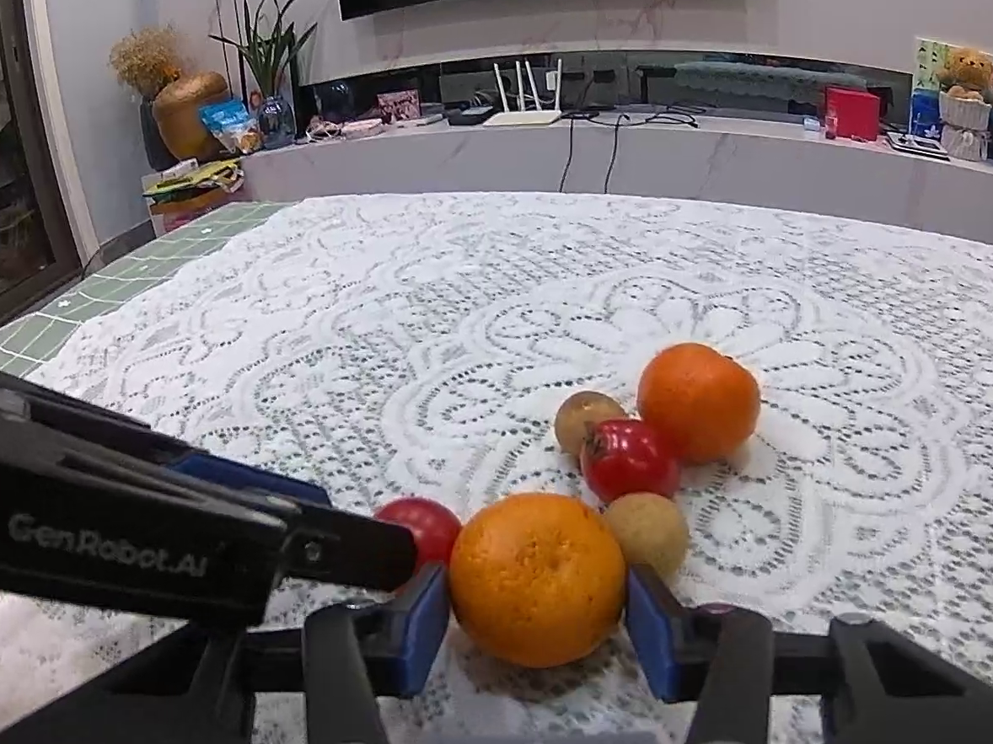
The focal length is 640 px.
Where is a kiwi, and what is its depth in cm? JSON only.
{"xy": [646, 533], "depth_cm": 17.4}
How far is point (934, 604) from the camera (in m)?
0.16
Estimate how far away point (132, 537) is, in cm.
8.5
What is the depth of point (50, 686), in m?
0.15
